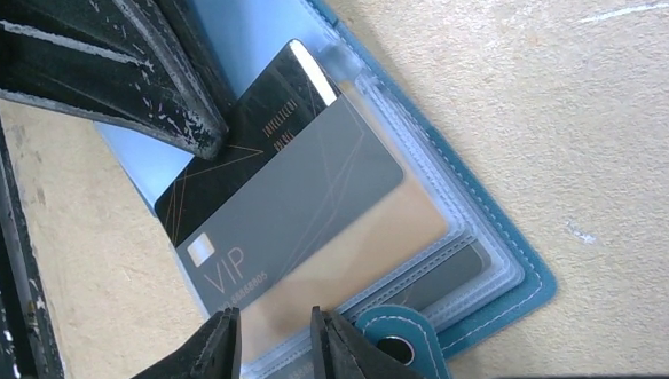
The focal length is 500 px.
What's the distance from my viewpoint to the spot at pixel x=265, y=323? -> 16.0 centimetres
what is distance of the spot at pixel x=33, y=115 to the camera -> 23.9 centimetres
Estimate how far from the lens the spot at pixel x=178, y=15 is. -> 14.9 centimetres
